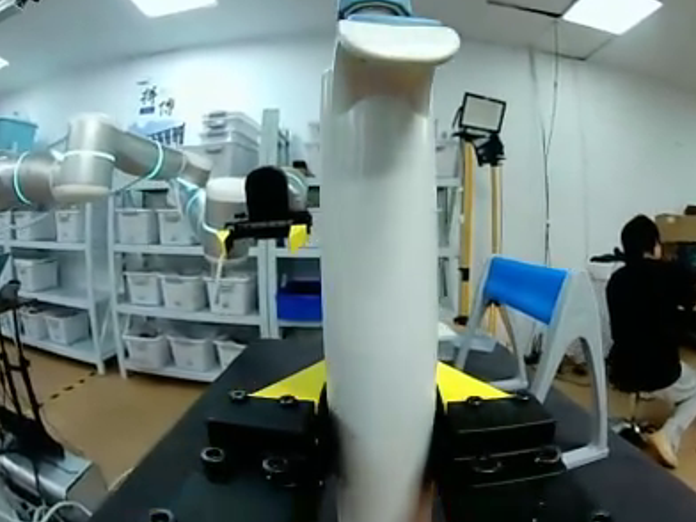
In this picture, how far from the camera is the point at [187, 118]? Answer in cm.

Around 268.1 centimeters.

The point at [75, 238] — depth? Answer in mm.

Around 2229 millimeters.

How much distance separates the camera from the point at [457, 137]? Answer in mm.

Around 2096 millimeters.

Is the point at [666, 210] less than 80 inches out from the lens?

No.

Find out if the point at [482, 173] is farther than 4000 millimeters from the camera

No.

